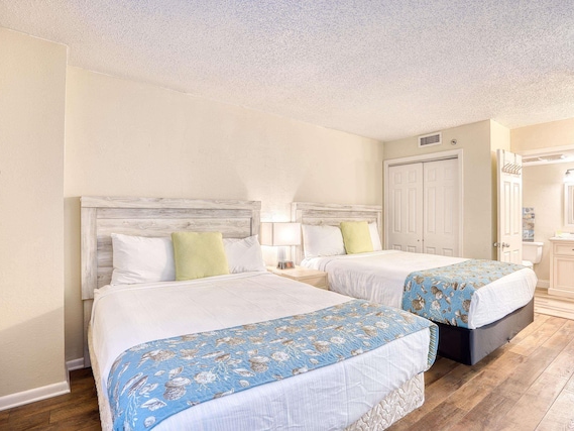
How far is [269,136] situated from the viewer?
12.3 feet

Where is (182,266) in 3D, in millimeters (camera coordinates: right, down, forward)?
(-858, 422, 2594)

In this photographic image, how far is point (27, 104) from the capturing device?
2138 mm

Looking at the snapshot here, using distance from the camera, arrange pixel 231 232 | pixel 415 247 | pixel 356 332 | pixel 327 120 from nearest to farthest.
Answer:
pixel 356 332 → pixel 231 232 → pixel 327 120 → pixel 415 247

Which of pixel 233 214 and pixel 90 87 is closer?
pixel 90 87

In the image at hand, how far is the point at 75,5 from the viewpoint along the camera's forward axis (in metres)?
1.83

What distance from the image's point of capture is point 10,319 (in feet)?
6.81

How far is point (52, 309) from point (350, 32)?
9.03 ft

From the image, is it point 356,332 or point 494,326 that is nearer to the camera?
point 356,332

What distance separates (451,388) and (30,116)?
345 cm

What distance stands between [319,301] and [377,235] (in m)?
2.75

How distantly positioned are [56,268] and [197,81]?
1.87 metres

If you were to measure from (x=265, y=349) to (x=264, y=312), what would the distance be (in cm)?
53

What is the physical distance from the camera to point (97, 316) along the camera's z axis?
2.00 meters

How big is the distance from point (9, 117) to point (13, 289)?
1.12 meters

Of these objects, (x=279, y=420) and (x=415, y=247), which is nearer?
(x=279, y=420)

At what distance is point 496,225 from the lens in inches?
154

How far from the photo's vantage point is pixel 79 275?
2566 mm

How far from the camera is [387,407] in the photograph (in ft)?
5.21

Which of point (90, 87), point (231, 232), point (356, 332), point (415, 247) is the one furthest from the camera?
point (415, 247)

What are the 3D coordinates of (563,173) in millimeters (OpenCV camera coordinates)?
(4484, -687, 5016)

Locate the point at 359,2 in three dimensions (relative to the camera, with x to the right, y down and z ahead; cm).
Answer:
(41, -120, 176)

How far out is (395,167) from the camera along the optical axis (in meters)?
4.99
